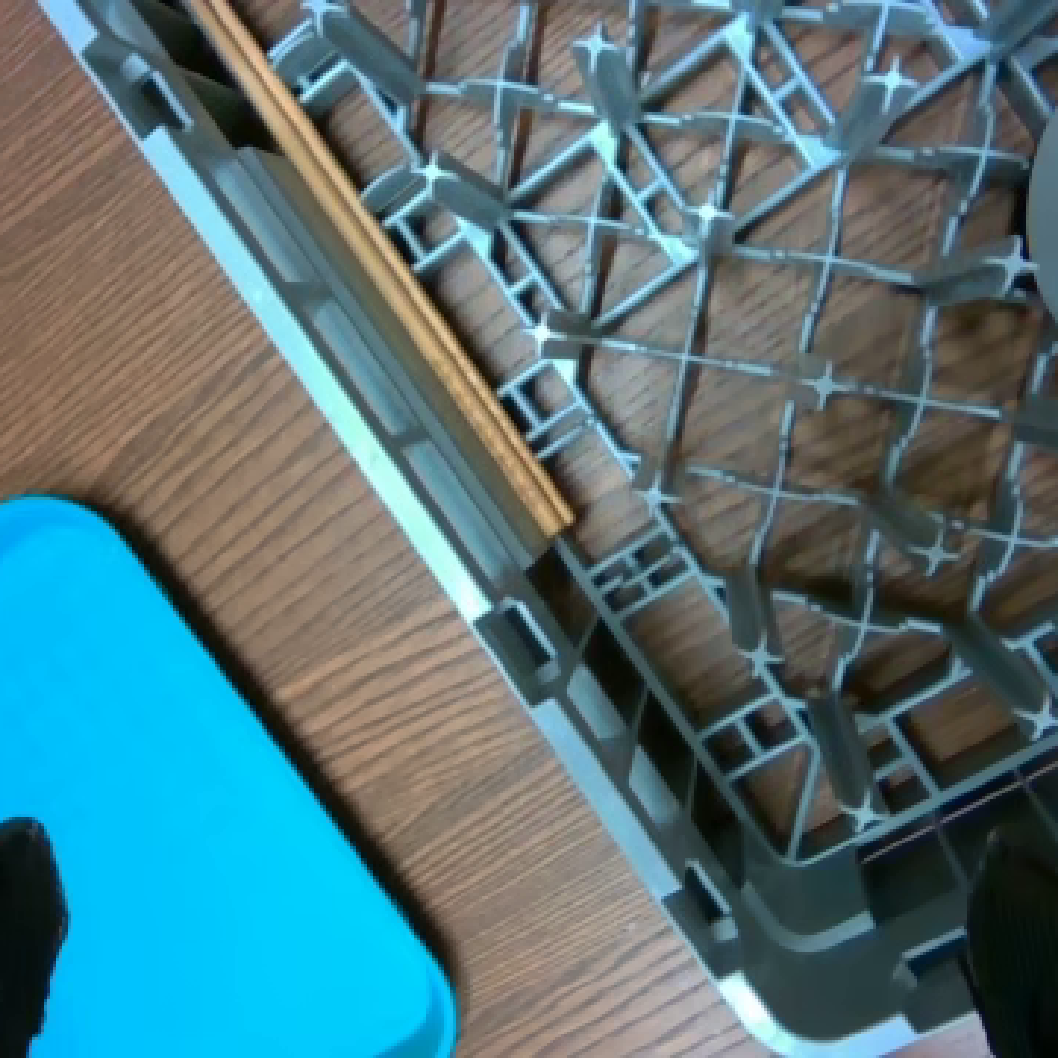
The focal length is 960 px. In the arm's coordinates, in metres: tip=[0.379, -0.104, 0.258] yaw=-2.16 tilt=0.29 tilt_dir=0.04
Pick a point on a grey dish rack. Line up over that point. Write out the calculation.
Grey dish rack: at (809, 886)
Going straight down, the gripper lands at: (639, 487)
Offset right in the picture ≈ 0.064 m
Offset up in the picture ≈ -0.135 m
Picture right, in the arm's axes = (cos(yaw), sin(yaw)) = (cos(-2.16), sin(-2.16)) = (-0.556, -0.831)
Picture up, in the arm's axes = (-sin(yaw), cos(yaw)) = (0.831, -0.556)
Move = offset right × picture right + offset up × picture up = 0.064 × (-0.556, -0.831) + (-0.135) × (0.831, -0.556) = (-0.148, 0.022) m
Goal = tip + move = (0.379, -0.104) + (-0.148, 0.022) = (0.231, -0.082) m
Distance to move = √((-0.148)² + 0.022²) = 0.150 m
Lined up before moving (within 0.02 m)? 0.150 ≥ 0.02, so no
